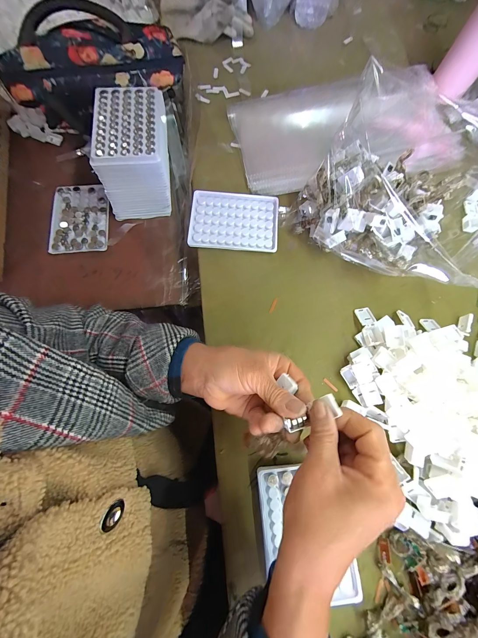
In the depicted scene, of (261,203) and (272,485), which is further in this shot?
(261,203)

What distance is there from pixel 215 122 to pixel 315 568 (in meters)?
0.575

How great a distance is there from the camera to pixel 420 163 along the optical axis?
38.1cm

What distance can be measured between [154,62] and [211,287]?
326 millimetres

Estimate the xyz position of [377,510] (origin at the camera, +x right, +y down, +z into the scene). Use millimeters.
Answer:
(89, 123, 162)

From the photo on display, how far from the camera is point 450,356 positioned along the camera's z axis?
31.4 centimetres

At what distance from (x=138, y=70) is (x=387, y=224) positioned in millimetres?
398

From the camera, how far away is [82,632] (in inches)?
7.22

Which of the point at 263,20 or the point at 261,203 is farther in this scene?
the point at 263,20

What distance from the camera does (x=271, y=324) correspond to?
35.6cm

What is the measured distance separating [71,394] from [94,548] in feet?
0.385

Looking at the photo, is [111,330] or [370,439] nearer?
[370,439]

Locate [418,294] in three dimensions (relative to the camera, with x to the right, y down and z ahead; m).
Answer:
(0.258, -0.036, 0.363)

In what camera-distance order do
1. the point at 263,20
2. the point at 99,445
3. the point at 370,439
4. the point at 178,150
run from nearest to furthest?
the point at 370,439, the point at 99,445, the point at 178,150, the point at 263,20

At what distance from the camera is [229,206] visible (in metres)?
0.384

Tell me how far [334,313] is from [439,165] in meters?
0.285

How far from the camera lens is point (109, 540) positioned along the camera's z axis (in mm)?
204

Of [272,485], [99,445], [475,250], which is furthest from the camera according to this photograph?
[475,250]

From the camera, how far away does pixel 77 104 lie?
37.1cm

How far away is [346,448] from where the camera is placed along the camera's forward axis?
0.219 meters

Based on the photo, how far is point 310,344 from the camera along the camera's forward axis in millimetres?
347

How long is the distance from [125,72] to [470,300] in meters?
0.580

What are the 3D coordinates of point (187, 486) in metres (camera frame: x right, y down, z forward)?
(-0.080, 0.258, 0.389)
